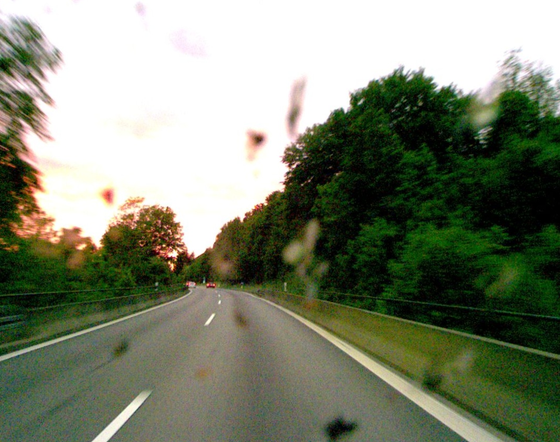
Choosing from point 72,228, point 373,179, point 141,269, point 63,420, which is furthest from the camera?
point 141,269

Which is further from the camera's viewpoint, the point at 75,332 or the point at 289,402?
the point at 75,332

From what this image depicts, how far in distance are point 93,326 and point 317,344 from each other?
8.82 m

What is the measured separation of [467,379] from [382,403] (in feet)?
3.60

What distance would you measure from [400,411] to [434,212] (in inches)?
1320

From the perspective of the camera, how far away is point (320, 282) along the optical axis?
178ft

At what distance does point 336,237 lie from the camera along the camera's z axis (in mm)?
47855

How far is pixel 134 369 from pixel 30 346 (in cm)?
482

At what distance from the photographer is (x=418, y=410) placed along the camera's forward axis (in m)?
5.98

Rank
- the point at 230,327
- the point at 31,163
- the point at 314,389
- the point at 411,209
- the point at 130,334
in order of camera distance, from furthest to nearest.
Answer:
the point at 411,209
the point at 31,163
the point at 230,327
the point at 130,334
the point at 314,389

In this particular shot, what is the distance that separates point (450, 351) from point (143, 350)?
6.86 metres

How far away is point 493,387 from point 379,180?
1641 inches

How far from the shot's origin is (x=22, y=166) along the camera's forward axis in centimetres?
1629

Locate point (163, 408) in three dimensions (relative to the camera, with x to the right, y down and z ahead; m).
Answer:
(-1.45, 2.31, 6.07)

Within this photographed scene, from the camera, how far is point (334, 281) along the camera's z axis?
53.2 meters

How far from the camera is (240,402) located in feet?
21.0

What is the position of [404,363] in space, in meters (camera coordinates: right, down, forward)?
(2.07, 2.39, 8.59)

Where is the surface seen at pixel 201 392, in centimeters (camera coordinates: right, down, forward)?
(-111, 237, 691)

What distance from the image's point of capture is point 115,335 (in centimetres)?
1448

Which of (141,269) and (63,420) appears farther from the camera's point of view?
(141,269)

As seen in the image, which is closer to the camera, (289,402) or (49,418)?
(49,418)

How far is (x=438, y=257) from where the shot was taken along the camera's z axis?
23.0 metres

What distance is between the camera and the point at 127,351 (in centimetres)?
1103
